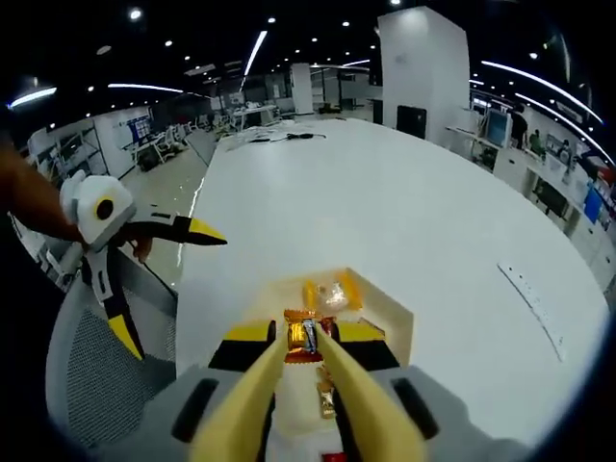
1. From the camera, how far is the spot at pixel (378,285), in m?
The spot at pixel (378,285) sits about 0.285 m away.
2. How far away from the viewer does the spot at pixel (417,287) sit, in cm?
Maybe 27.1 cm.
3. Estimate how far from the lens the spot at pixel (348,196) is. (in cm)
48.8 cm.
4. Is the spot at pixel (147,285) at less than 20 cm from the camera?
no
